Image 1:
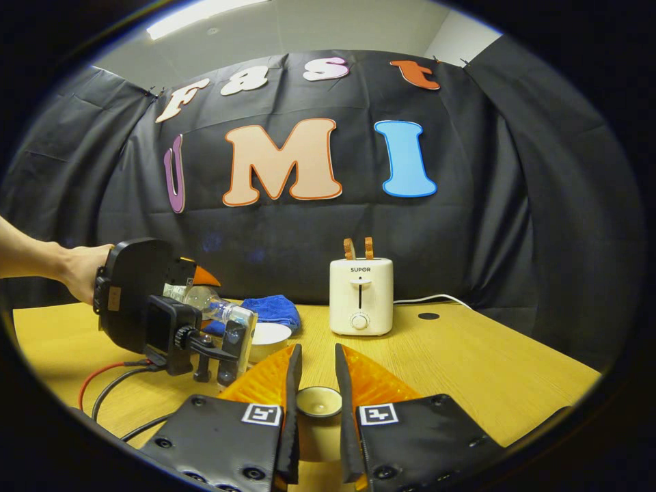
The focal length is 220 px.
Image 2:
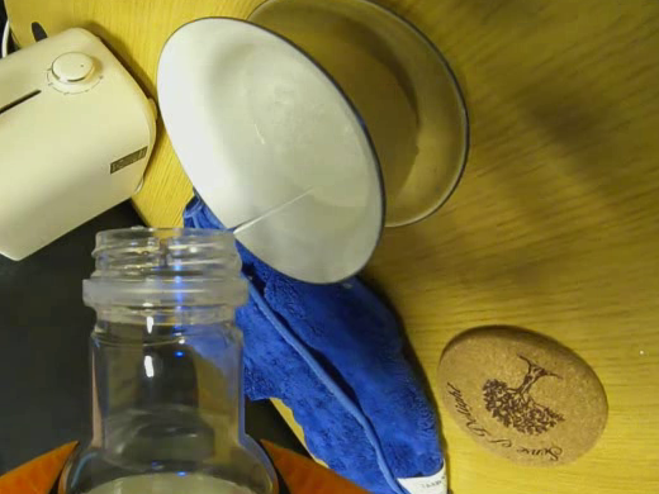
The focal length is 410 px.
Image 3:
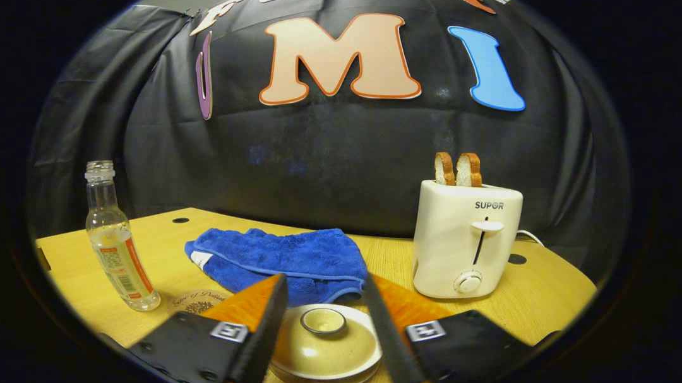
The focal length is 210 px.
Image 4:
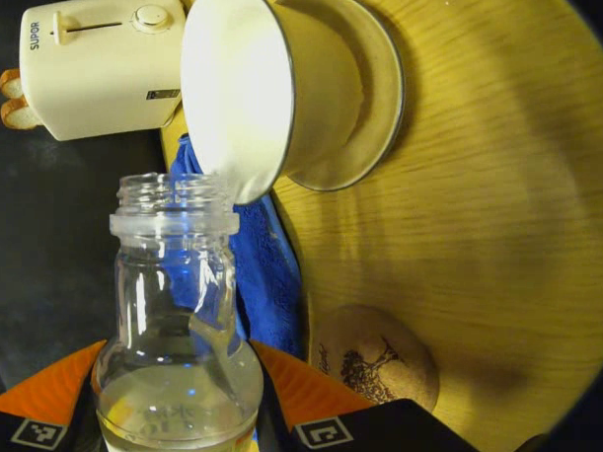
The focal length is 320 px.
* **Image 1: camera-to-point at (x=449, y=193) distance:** 583 mm
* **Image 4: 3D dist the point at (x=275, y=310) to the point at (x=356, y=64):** 188 mm
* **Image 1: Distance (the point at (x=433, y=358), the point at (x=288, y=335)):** 240 mm
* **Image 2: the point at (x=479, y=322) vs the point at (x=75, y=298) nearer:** The point at (x=479, y=322)
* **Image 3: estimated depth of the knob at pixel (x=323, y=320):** 130 mm
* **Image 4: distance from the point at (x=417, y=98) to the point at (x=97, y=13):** 252 mm
